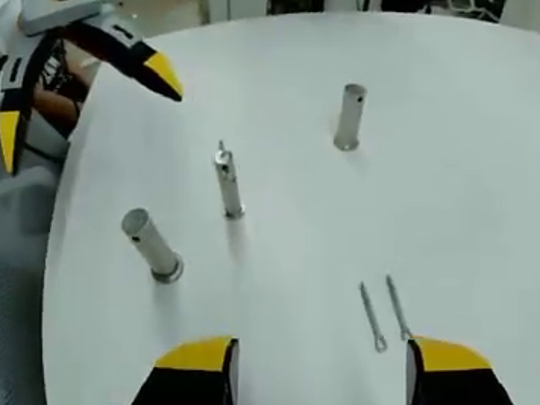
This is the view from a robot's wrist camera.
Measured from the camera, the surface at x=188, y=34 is 19.9 inches away.
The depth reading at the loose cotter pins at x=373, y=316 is 8.0 inches.
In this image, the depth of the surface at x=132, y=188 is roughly 11.3 inches.
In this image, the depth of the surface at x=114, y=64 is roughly 9.8 inches.
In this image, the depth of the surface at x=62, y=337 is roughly 7.8 inches.
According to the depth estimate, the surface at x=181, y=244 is 9.7 inches from the camera.
